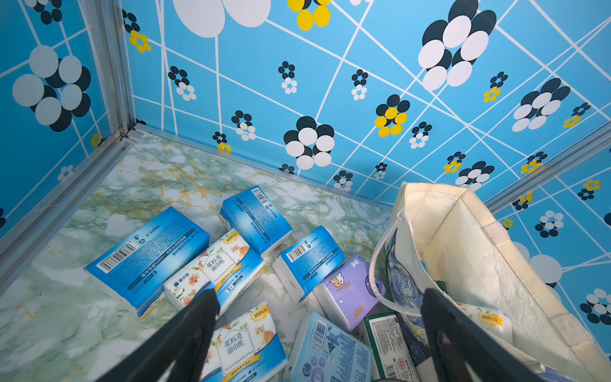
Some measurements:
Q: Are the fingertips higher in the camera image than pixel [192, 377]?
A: yes
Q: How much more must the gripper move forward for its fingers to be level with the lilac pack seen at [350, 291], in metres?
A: 0.241
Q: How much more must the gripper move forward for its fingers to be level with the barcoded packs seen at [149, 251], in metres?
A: 0.185
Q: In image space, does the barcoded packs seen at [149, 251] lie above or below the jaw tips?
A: above
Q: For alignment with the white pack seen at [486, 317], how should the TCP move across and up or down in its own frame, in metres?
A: right: 0.298, down: 0.283
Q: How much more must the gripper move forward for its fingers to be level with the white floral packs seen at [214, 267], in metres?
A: 0.194
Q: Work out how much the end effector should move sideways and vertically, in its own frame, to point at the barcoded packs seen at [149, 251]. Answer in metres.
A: left: 0.258, down: 0.155
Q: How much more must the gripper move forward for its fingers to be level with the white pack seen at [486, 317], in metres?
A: 0.168
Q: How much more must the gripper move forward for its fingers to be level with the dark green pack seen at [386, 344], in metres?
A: 0.177
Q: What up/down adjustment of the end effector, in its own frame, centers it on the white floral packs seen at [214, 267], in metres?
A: down: 0.197
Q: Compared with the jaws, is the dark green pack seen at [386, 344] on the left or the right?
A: right
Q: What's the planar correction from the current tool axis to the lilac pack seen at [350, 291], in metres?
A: right: 0.074, down: 0.312
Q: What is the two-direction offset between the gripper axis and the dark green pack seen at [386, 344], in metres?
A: right: 0.141, down: 0.376
